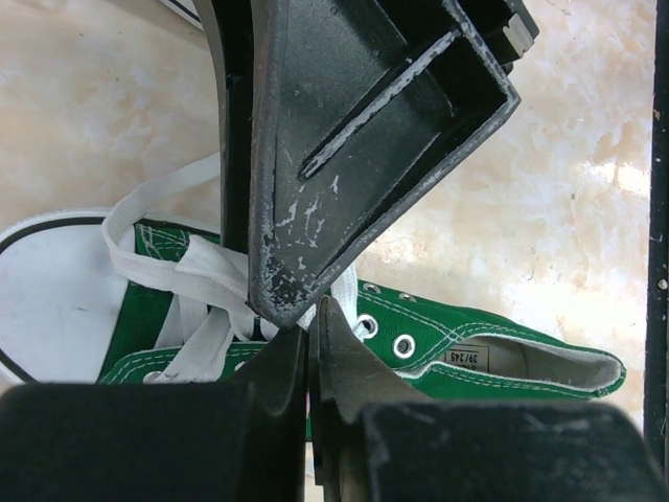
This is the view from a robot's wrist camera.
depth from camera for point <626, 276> Approximately 30.6 cm.
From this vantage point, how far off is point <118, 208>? Approximately 17.7 cm.
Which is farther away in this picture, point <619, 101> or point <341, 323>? Point <619, 101>.
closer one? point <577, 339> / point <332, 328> Point <332, 328>.
